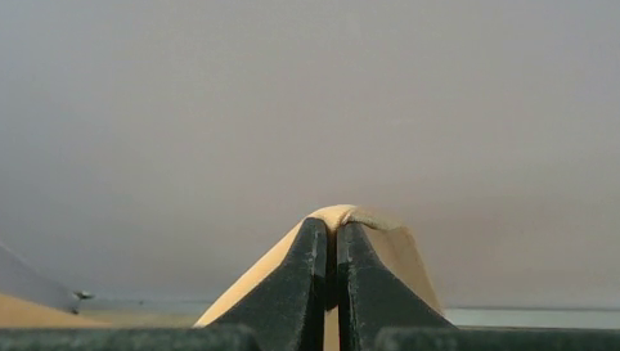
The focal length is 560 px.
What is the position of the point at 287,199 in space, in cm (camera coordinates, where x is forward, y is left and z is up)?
(56.7, 2.2, -2.5)

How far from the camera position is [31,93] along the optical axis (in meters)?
0.53

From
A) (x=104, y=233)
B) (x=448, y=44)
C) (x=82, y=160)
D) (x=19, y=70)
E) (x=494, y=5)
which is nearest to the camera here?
(x=494, y=5)

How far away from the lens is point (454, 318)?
0.64m

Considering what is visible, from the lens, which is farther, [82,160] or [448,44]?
[82,160]

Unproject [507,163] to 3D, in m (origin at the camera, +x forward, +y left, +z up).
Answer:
(0.443, -0.159, 0.009)

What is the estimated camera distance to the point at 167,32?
0.43m

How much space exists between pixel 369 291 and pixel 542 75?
0.33 metres

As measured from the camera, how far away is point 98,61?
47.6 cm

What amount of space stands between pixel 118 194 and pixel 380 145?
32.9 centimetres

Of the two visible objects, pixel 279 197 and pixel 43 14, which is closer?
pixel 43 14

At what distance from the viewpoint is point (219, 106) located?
18.94 inches

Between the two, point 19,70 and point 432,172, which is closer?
point 432,172

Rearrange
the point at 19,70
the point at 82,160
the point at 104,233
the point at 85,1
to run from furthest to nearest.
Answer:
the point at 104,233 > the point at 82,160 > the point at 19,70 > the point at 85,1

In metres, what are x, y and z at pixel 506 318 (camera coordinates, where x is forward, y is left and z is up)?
(0.613, -0.219, -0.160)

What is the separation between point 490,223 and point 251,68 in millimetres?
257

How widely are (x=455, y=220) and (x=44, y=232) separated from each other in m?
0.56

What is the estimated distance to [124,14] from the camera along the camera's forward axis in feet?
1.40

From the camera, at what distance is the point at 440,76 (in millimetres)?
393

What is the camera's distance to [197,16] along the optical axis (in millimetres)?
410

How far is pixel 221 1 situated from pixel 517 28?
20.1cm

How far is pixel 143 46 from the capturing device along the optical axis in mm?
449

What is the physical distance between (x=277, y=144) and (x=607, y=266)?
0.33m
